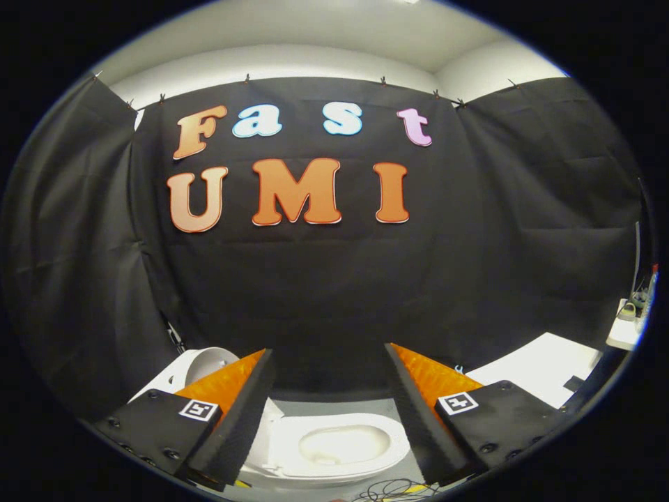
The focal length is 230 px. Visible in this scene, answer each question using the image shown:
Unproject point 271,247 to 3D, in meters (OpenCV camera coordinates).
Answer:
(-0.273, -0.017, 0.965)

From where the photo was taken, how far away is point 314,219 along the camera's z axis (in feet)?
3.179

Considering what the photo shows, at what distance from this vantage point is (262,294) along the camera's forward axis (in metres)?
0.991

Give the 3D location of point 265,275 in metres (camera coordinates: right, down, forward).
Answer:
(-0.309, 0.125, 0.980)

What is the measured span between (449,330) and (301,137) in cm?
136.5

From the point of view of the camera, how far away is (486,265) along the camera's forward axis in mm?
1068

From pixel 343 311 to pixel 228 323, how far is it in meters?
0.588

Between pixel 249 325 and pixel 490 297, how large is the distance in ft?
4.297

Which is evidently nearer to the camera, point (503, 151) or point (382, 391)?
point (503, 151)

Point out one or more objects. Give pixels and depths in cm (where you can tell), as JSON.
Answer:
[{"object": "grey floor", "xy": [334, 406], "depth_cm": 115.1}, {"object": "white lid", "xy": [202, 364]}]

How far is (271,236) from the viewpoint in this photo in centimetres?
95.9

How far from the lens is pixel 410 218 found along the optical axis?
3.386 feet

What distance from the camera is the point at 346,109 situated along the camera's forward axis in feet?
3.206

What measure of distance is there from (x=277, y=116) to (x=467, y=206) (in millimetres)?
1128

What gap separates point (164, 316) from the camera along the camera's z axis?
923 millimetres

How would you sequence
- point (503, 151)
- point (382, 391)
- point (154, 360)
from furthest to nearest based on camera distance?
point (382, 391)
point (503, 151)
point (154, 360)

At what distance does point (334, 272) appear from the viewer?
39.33 inches

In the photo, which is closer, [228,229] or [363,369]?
[228,229]
